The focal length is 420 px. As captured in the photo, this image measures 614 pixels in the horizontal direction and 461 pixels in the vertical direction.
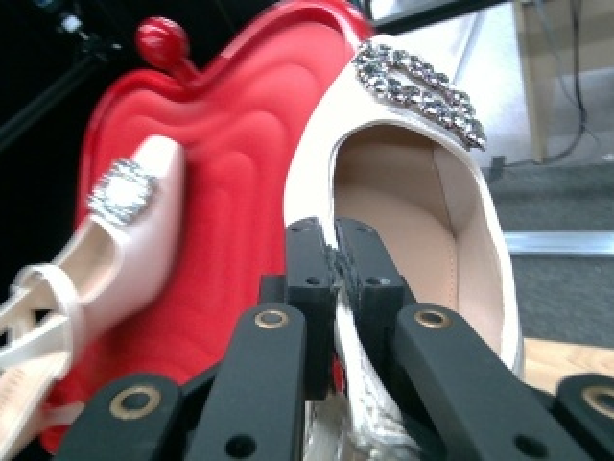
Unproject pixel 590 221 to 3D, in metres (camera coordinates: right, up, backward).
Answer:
(0.849, 0.026, -1.276)

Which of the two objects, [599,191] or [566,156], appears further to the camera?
[566,156]

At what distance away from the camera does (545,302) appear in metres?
1.18

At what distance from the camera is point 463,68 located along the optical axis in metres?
2.15

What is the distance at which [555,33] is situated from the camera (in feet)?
3.84

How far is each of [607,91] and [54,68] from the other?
1.90 meters

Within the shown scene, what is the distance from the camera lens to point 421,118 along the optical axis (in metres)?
0.16

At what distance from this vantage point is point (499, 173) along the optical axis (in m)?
1.57

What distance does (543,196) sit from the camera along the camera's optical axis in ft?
4.62

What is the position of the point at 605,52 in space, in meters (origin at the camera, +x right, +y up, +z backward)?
(0.821, 0.490, -1.170)

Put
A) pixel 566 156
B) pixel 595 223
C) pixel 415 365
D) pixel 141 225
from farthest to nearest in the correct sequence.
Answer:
pixel 566 156
pixel 595 223
pixel 141 225
pixel 415 365

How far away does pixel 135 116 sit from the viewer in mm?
346

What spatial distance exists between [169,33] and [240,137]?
0.281ft

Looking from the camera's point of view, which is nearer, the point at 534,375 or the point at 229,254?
the point at 229,254

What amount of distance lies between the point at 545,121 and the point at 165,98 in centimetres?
152.2

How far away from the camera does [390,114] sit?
154 mm

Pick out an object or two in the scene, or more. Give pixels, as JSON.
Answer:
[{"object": "cream heeled shoe", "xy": [425, 221]}]

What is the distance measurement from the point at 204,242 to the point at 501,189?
147.2 cm
